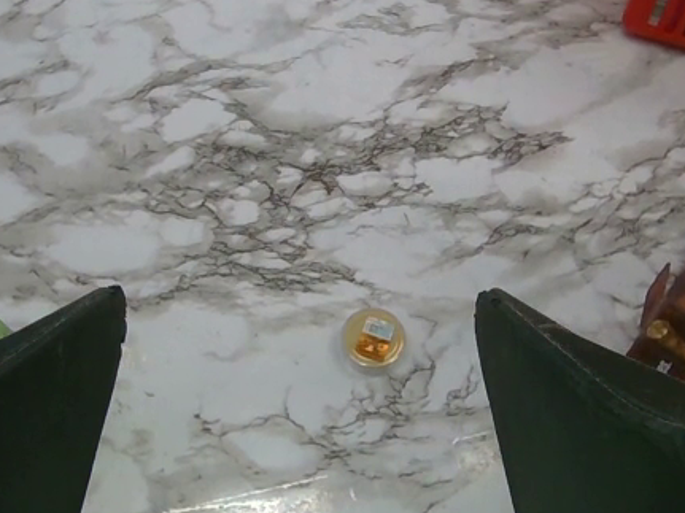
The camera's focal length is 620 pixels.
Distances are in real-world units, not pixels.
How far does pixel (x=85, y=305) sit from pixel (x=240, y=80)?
Roughly 40.9 centimeters.
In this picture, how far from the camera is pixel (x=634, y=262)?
Roughly 42.9 centimeters.
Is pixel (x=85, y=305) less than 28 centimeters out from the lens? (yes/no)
Yes.
